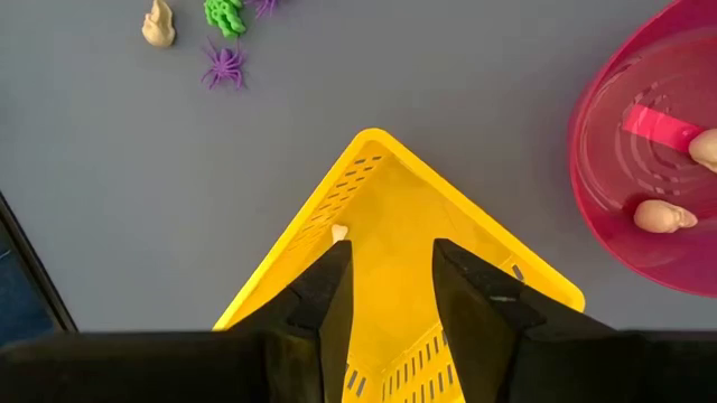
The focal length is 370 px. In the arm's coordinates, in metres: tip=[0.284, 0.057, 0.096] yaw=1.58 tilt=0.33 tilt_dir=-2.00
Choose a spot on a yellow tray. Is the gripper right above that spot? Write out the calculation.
Yellow tray: pixel (382, 195)
Spot straight below the gripper: (428, 196)
Gap right in the image ≈ -0.026 m
Gap up in the image ≈ -0.001 m
Image right, in the arm's axes = (cos(yaw), sin(yaw)) = (cos(1.58), sin(1.58)) = (-0.009, 1.000)
Image up, in the arm's axes = (-sin(yaw), cos(yaw)) = (-1.000, -0.009)
Move = gap right × image right + gap up × image up = -0.026 × (-0.009, 1.000) + (-0.001) × (-1.000, -0.009) = (0.001, -0.026) m
Goal = tip + move = (0.284, 0.057) + (0.001, -0.026) = (0.285, 0.031) m
Distance to move = √(0.001² + (-0.026)²) = 0.026 m
Lined up (within 0.02 m)? 0.026 ≥ 0.02, so no
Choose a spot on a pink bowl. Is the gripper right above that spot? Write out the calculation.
Pink bowl: pixel (645, 106)
Spot straight below the gripper: (428, 196)
Gap right in the image ≈ 0.095 m
Gap up in the image ≈ 0.047 m
Image right, in the arm's axes = (cos(yaw), sin(yaw)) = (cos(1.58), sin(1.58)) = (-0.009, 1.000)
Image up, in the arm's axes = (-sin(yaw), cos(yaw)) = (-1.000, -0.009)
Move = gap right × image right + gap up × image up = 0.095 × (-0.009, 1.000) + 0.047 × (-1.000, -0.009) = (-0.048, 0.095) m
Goal = tip + move = (0.284, 0.057) + (-0.048, 0.095) = (0.236, 0.152) m
Distance to move = √((-0.048)² + 0.095²) = 0.106 m
Lined up (within 0.02 m)? 0.106 ≥ 0.02, so no
